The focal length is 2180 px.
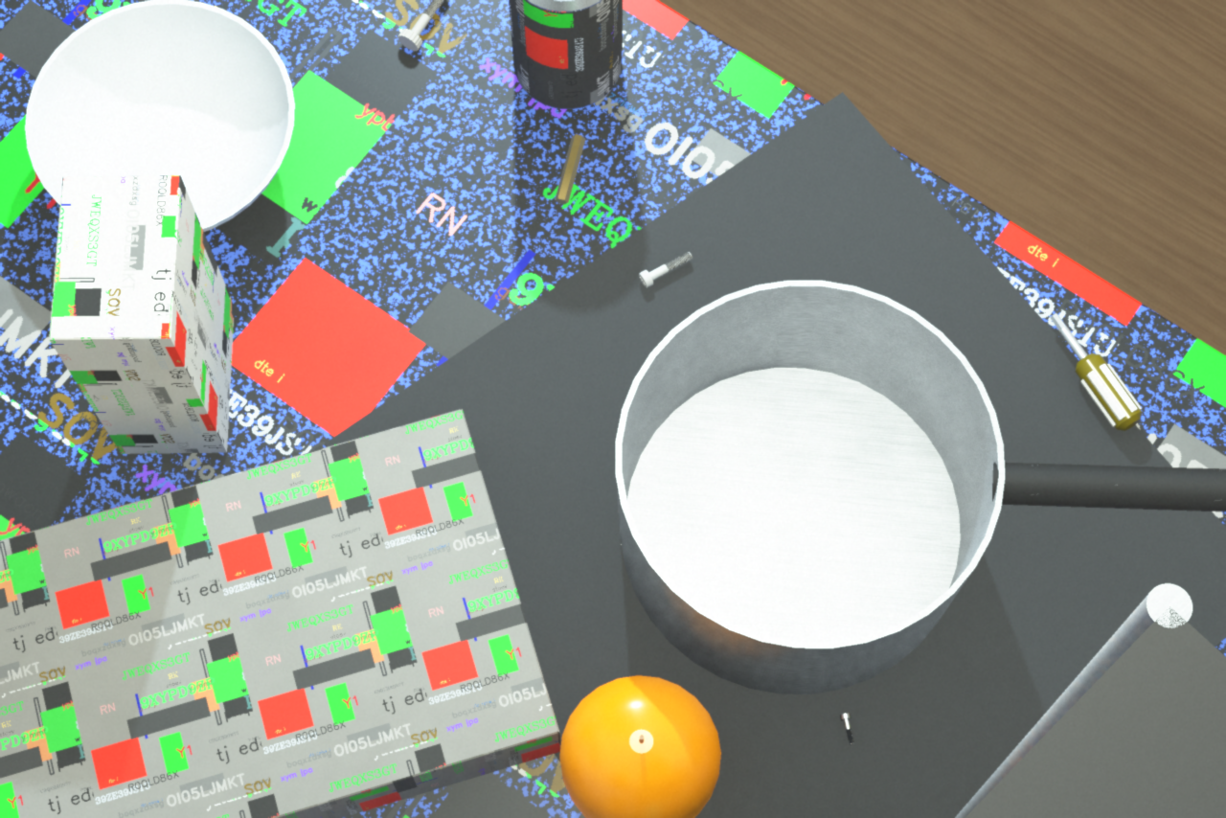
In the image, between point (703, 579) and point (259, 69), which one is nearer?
point (703, 579)

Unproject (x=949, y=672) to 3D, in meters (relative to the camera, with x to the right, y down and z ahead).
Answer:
(0.185, 0.145, 1.199)

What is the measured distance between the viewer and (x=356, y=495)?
1.18 meters

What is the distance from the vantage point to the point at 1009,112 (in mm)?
2124

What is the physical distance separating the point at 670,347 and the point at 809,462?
132 mm

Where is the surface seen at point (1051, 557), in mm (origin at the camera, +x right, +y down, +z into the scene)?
(245, 83, 1222)

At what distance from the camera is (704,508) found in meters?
1.23

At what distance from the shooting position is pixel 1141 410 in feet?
4.12

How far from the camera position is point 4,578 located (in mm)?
1164

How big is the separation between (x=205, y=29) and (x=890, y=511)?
495 mm

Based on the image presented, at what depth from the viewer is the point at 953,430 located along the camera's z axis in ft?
3.93

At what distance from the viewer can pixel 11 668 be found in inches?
45.14

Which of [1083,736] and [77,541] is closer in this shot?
[1083,736]

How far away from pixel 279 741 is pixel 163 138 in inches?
15.38

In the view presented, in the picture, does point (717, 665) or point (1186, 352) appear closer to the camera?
point (717, 665)

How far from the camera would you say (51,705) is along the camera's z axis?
114.0 cm

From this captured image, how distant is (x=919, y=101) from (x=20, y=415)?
1127 mm
